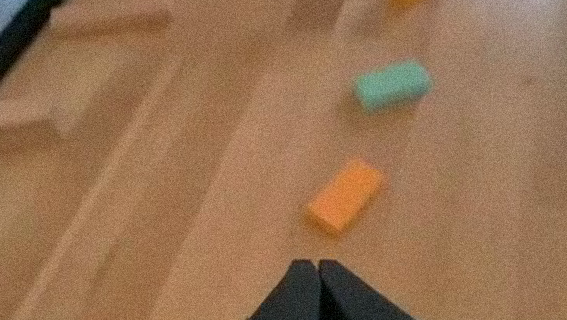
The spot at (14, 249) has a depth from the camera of 0.374 metres.
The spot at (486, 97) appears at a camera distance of 0.452 metres.
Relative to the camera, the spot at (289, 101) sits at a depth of 0.455 metres.
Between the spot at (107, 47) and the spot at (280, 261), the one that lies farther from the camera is the spot at (107, 47).
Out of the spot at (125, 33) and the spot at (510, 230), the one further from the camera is the spot at (125, 33).
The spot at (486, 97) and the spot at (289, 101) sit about 0.173 metres from each other.
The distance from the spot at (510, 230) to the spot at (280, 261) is 0.172 metres.
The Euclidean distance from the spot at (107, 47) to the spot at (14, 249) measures 0.225 metres.
